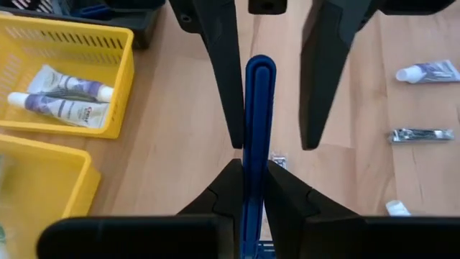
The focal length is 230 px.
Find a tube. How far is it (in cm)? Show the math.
Location: (428, 72)
Opposite edges: (427, 62), (427, 82)
Size in pixels = 82 - 62 = 20 px
Real size ≈ 2.6 cm
Distance from the camera = focal length × real size / size in pixels = 230 × 2.6 / 20 = 29.9 cm
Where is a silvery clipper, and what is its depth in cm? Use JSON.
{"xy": [421, 134], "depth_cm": 27.3}
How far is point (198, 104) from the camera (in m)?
0.275
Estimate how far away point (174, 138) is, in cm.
25.9
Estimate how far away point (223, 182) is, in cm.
8.1
